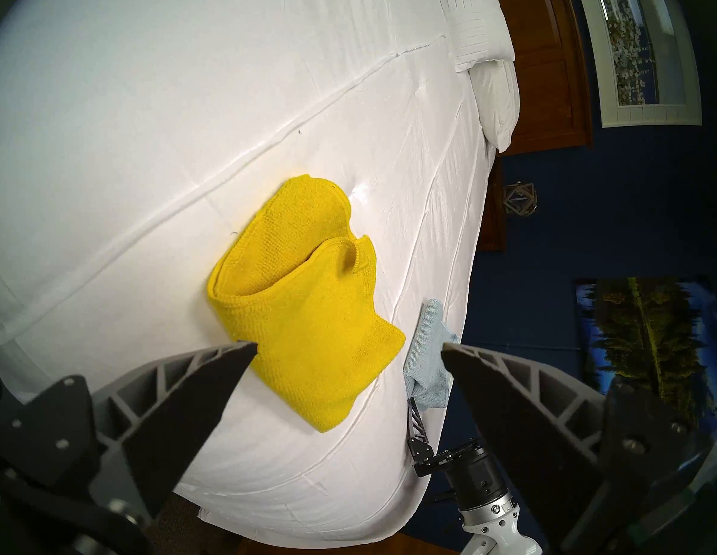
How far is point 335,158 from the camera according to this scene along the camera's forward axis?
0.261 metres

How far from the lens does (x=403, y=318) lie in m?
0.398

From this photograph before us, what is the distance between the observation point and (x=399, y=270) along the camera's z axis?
392 mm

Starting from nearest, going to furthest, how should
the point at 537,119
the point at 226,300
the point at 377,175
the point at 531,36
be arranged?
the point at 226,300 → the point at 377,175 → the point at 531,36 → the point at 537,119

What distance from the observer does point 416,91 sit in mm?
540

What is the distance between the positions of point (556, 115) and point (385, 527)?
217.8 cm

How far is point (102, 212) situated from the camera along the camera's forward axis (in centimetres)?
10.3

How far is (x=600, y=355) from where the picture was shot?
1213 millimetres

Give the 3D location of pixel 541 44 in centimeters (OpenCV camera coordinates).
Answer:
(105.1, -131.4, 135.2)

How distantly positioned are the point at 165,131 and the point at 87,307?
0.087 m

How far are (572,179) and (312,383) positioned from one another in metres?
2.238

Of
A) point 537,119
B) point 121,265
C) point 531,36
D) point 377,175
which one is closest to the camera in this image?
point 121,265

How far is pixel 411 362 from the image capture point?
0.402 meters

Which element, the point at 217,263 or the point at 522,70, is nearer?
the point at 217,263

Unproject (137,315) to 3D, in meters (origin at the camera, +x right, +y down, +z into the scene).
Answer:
(-0.101, 0.018, 0.122)

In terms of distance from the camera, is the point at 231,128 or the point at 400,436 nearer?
the point at 231,128

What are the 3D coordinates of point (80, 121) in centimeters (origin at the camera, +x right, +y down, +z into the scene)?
(-11.2, -6.3, 8.9)

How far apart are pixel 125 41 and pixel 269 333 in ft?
0.530

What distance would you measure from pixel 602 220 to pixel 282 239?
226.2 centimetres

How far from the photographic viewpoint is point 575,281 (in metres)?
1.556

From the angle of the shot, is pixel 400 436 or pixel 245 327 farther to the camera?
pixel 400 436

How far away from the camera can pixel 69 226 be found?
0.094 meters

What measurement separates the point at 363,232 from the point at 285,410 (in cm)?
18.7
